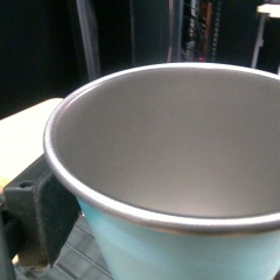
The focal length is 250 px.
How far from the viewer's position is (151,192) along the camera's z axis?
0.440 ft

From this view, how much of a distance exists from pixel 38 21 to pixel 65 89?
1.251ft

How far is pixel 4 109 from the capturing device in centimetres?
128.3

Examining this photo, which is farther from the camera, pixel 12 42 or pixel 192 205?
pixel 12 42

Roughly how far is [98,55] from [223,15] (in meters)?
0.911

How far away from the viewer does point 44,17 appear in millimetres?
1308

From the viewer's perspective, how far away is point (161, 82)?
0.118m

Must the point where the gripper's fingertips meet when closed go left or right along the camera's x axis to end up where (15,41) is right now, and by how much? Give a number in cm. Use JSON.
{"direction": "left", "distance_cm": 59.6}

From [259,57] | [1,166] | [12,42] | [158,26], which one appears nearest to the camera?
[1,166]

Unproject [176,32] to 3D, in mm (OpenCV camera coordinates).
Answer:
(190, -553, 1283)

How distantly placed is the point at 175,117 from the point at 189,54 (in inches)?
76.10

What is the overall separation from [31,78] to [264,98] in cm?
141.6

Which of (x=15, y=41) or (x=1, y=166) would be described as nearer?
(x=1, y=166)

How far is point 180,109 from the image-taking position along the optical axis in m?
0.126

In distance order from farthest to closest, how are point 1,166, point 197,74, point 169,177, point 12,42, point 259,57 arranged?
point 259,57, point 12,42, point 1,166, point 169,177, point 197,74

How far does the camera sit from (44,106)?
0.603 metres

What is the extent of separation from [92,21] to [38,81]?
16.81 inches

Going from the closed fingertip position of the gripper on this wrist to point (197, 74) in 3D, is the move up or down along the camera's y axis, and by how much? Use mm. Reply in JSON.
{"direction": "up", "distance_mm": 37}

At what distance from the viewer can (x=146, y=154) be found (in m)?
0.129

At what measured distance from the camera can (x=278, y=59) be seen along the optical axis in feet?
5.361

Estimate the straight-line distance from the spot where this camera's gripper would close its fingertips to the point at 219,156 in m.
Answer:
0.028

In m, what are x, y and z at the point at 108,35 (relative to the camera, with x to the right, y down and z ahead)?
(-0.171, -0.568, 1.394)

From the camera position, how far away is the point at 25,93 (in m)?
1.348

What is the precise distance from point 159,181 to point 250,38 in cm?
154.2

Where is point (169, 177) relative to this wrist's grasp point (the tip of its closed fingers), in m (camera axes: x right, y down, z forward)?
(-0.002, 0.014, 0.027)

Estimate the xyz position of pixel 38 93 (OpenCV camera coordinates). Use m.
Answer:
(-0.538, -0.248, 1.411)

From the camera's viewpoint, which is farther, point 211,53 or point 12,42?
point 211,53
